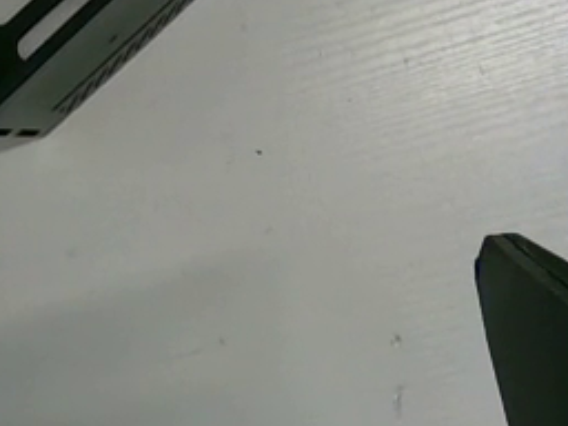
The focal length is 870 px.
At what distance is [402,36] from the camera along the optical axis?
0.302m

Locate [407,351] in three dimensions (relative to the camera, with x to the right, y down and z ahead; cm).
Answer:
(4.3, 4.8, 31.1)

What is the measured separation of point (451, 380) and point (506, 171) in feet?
0.250

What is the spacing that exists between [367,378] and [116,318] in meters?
0.091

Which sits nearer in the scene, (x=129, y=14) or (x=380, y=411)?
(x=129, y=14)

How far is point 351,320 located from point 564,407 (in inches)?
7.70

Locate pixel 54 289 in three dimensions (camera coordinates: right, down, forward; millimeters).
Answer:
(-81, 27, 304)

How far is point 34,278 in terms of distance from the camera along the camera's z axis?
30.3cm

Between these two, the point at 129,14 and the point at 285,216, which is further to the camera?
the point at 285,216

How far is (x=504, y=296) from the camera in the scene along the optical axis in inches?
5.53

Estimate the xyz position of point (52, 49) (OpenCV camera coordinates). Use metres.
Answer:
(-0.058, -0.041, 0.212)

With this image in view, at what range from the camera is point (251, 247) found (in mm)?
306

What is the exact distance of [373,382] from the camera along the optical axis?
1.022 ft

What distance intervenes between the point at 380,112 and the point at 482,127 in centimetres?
3.6

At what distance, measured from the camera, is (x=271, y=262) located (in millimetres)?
306

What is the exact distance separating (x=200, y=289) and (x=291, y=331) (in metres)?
0.035

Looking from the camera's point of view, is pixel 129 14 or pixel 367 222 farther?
pixel 367 222

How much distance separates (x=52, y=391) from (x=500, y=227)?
6.61 inches

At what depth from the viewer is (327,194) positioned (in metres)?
0.305

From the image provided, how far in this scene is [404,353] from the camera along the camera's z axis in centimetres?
31.1

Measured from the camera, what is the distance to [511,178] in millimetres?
307
